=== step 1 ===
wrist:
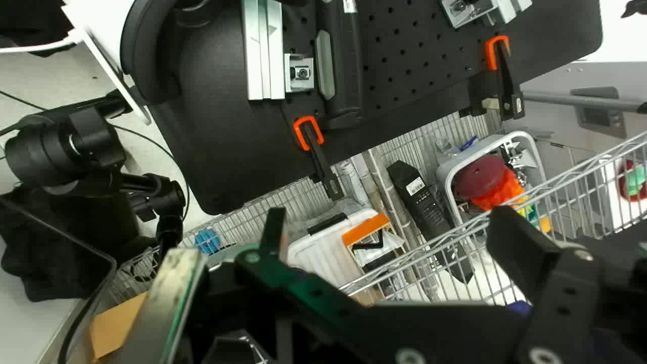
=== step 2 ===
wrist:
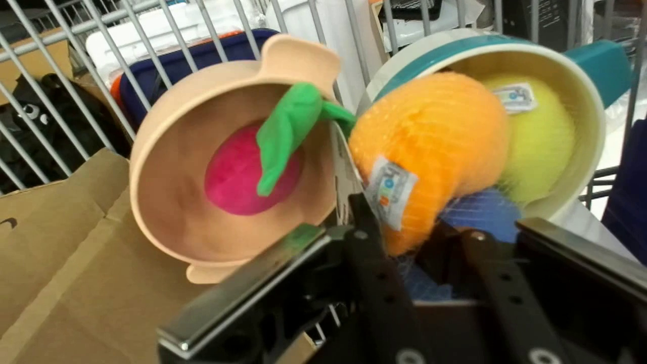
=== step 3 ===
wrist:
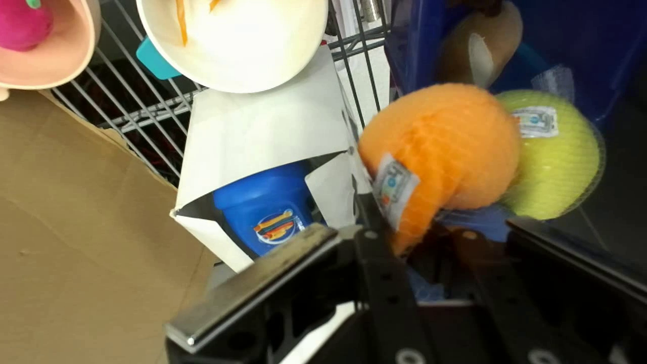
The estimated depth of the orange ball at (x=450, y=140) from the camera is 13 cm.
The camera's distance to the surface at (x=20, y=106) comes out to 31 cm.
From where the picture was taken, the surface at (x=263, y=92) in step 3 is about 32 cm away.
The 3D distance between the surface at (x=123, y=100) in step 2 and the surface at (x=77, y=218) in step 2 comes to 47 cm.
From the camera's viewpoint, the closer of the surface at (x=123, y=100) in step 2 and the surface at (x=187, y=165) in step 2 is the surface at (x=187, y=165) in step 2.
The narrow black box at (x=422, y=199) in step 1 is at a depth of 114 cm.
